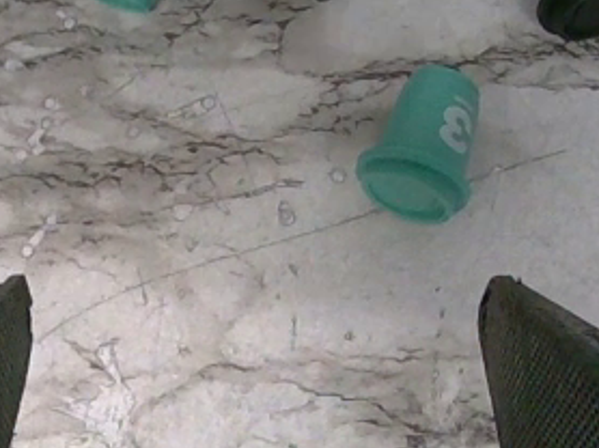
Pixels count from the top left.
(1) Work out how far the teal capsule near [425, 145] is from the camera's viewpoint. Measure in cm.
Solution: Approximately 25.7 centimetres.
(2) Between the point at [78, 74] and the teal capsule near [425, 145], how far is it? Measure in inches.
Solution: Approximately 5.3 inches.
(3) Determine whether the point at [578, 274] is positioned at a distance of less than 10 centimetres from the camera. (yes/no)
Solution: No.
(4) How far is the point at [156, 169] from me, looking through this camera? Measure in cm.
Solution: Approximately 29.7 centimetres.
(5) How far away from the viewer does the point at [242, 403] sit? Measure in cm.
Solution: Approximately 27.6 centimetres.
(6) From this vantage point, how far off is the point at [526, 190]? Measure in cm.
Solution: Approximately 28.2 centimetres.
